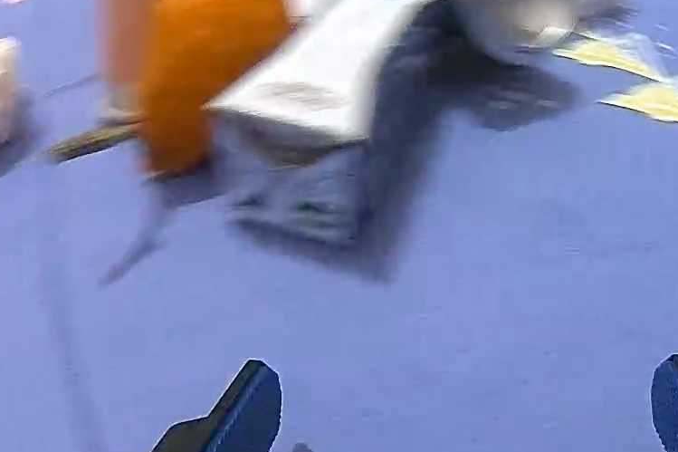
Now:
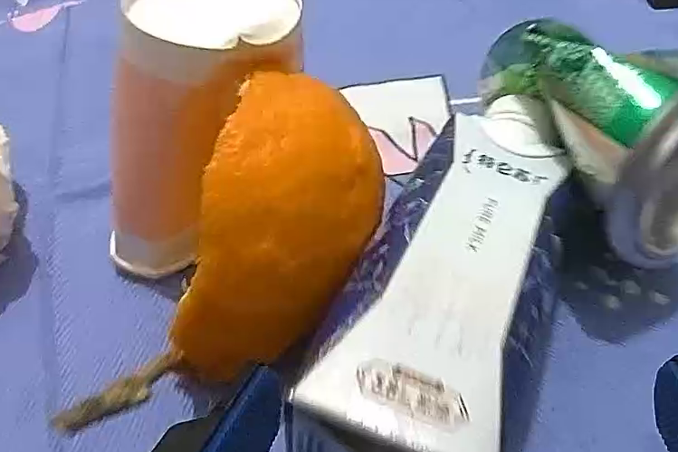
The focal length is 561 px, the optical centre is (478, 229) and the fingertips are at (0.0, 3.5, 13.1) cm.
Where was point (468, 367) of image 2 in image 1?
[340, 80]
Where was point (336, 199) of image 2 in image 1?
[251, 12]
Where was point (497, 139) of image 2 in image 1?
out of view
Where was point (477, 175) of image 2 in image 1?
out of view
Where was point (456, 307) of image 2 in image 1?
[336, 54]
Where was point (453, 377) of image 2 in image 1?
[331, 83]
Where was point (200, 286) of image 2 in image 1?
[157, 81]
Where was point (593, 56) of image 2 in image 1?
out of view
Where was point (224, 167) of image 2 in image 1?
out of view
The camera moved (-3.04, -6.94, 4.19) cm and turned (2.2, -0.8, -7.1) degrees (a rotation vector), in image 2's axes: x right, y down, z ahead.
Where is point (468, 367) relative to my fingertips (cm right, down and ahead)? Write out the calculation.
Same point in image 1: (340, 80)
Lens distortion: small
Without the rotation = (340, 80) rotated by (-2.2, 0.8, 7.1) degrees = (367, 88)
Parallax in y = 88 - 367 = -279 px
Pixels from centre = 88 - 229 = -141 px
Depth = (focal length * move down - pixels from centre * move ahead) / parallax = (561 * (-6.94) - (-141) * 4.19) / (-279) = (-3893.34 - (-590.79)) / (-279) = -3302.55 / (-279) = 11.8 cm
Right of the camera = (x - centre x) * depth / focal length = (468 - 478) * 11.8 / 561 = -0.2 cm
Down from the camera = (y - centre y) * depth / focal length = (367 - 229) * 11.8 / 561 = 2.9 cm
Offset = (right, down, depth) - fingertips = (-0.2, 2.9, 11.8) - (0.0, 3.5, 13.1) = (-0.2, -0.6, -1.3) cm
Is that point where the fingertips would close? yes
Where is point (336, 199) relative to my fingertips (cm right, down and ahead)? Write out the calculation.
Same point in image 1: (251, 12)
Lens distortion: too large to triangulate
Depth ~ 13.1 cm
Right of the camera = (x - centre x) * depth / focal length = (336 - 478) * 13.1 / 561 = -3.3 cm
Down from the camera = (y - centre y) * depth / focal length = (199 - 229) * 13.1 / 561 = -0.7 cm
Offset = (right, down, depth) - fingertips = (-3.3, -0.7, 13.1) - (0.0, 3.5, 13.1) = (-3.3, -4.2, 0.0) cm
Is that point where the fingertips would close? no
